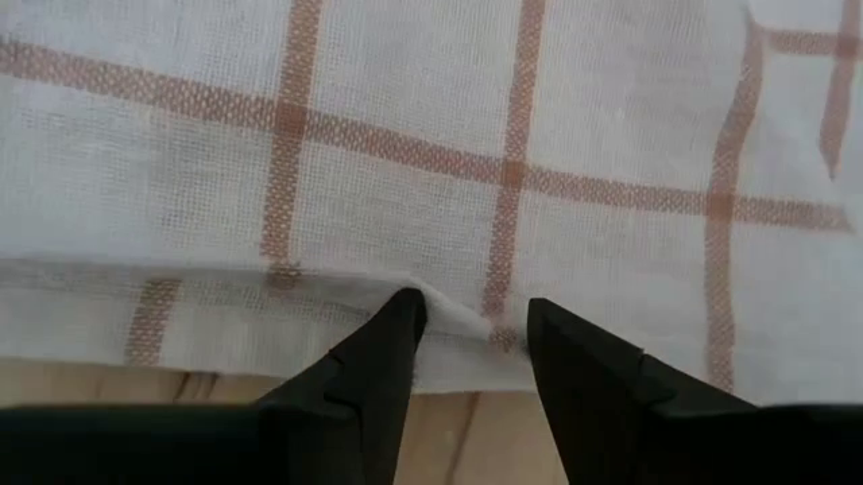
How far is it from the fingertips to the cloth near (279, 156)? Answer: The cloth near (279, 156) is 6.4cm away.
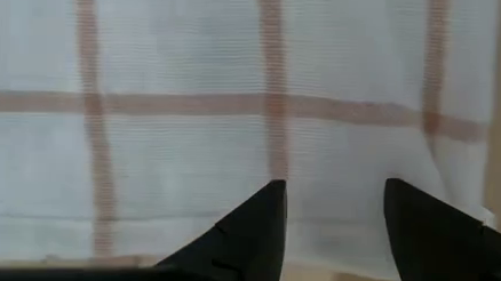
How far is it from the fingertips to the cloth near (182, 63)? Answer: The cloth near (182, 63) is 6.7cm away.
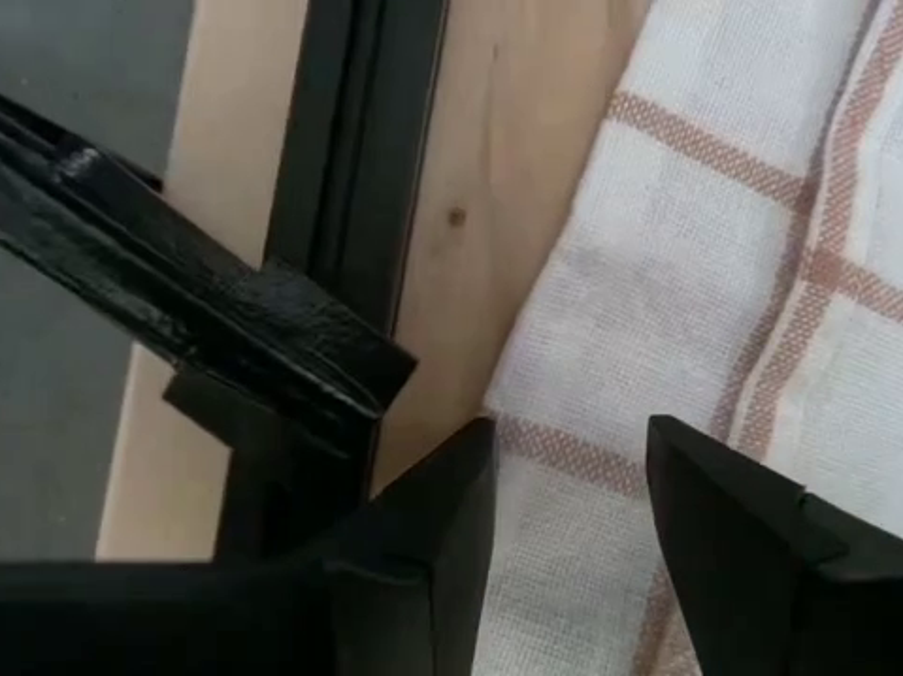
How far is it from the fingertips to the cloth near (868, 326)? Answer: The cloth near (868, 326) is 6.3cm away.
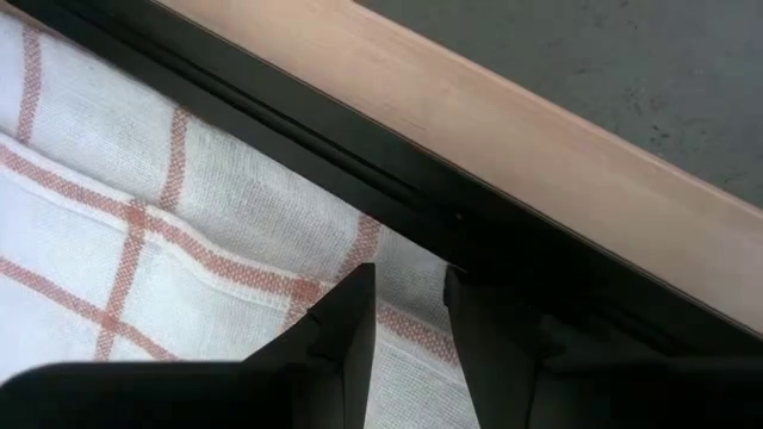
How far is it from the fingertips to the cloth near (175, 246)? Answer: The cloth near (175, 246) is 7.6cm away.
